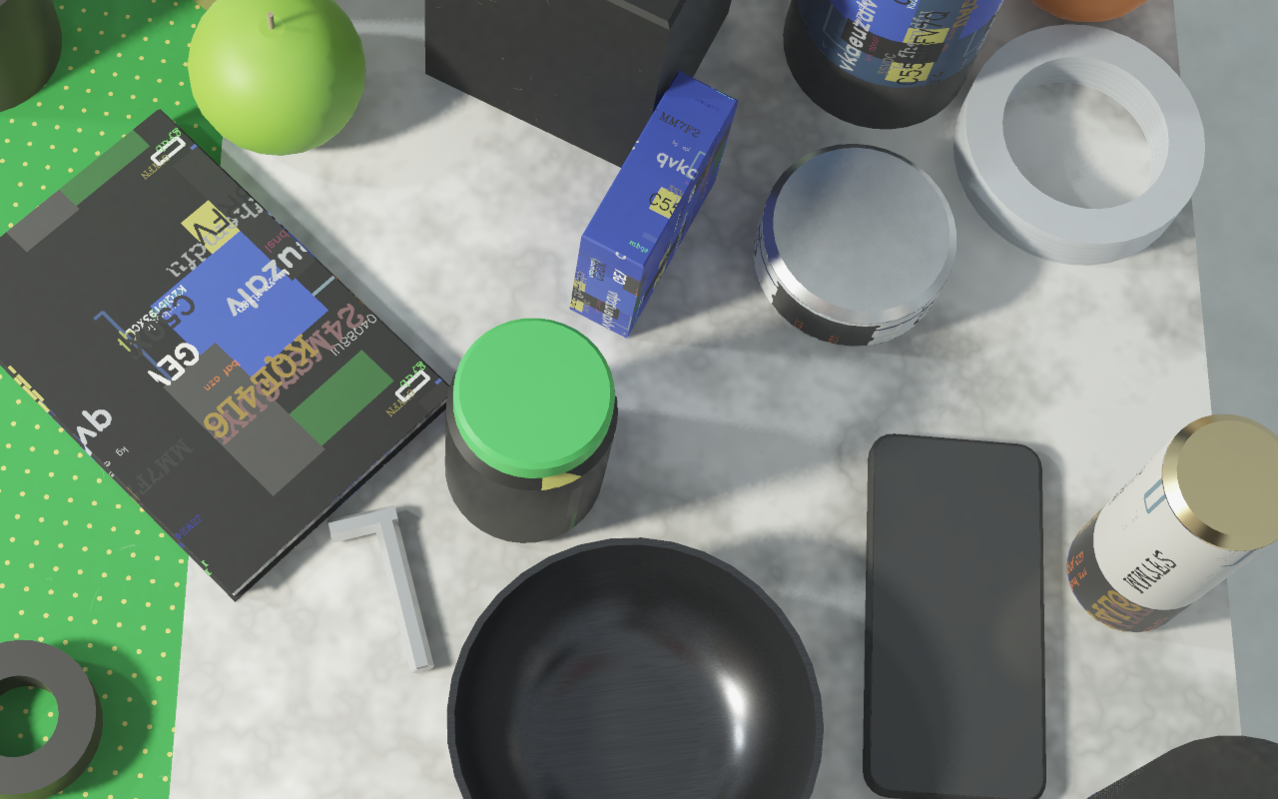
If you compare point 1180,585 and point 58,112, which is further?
point 58,112

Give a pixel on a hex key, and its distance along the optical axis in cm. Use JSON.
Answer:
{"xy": [394, 575], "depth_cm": 86.9}

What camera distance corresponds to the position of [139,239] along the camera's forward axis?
2.962 feet

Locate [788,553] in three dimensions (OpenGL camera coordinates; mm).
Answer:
(63, -65, -897)

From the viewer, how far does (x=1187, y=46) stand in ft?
5.71

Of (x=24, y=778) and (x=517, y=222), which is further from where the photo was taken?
(x=517, y=222)

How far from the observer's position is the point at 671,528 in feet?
2.94

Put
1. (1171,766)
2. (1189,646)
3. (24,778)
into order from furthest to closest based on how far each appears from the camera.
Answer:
(1189,646) > (24,778) > (1171,766)

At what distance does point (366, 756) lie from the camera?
2.794 ft

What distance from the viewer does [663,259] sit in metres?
0.91

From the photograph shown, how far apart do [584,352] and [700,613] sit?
0.13m

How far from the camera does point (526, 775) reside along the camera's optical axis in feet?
2.78

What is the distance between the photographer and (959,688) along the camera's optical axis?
0.88m

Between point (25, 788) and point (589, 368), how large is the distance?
270 mm

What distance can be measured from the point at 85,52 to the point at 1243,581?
3.242 feet

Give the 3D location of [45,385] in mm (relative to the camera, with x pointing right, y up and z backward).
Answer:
(-245, 6, -877)

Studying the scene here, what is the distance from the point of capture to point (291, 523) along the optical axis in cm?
86.6

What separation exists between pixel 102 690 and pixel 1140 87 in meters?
0.53
